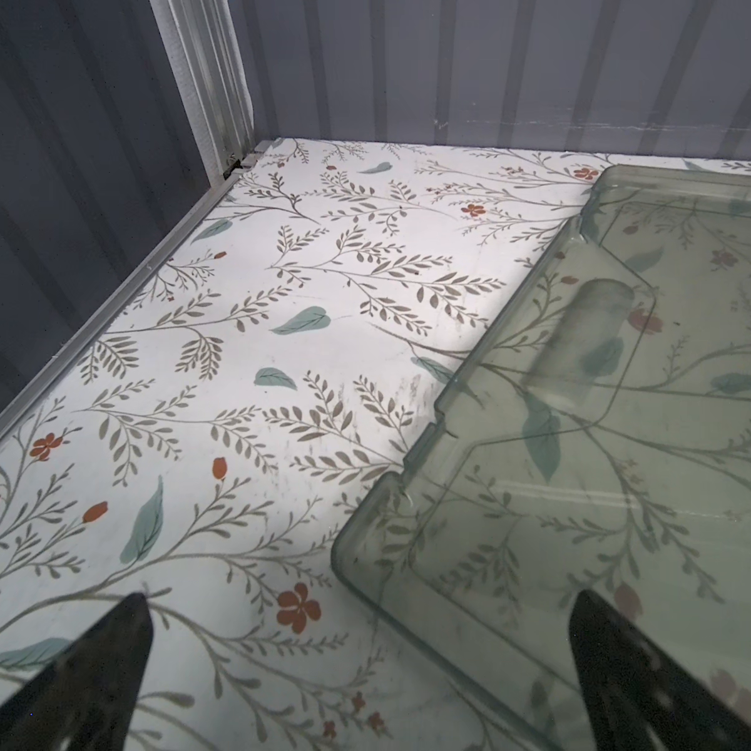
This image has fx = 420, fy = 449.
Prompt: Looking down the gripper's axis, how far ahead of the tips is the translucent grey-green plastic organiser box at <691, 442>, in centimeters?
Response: 7.7 centimeters

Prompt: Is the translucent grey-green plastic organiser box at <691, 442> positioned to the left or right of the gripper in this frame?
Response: right

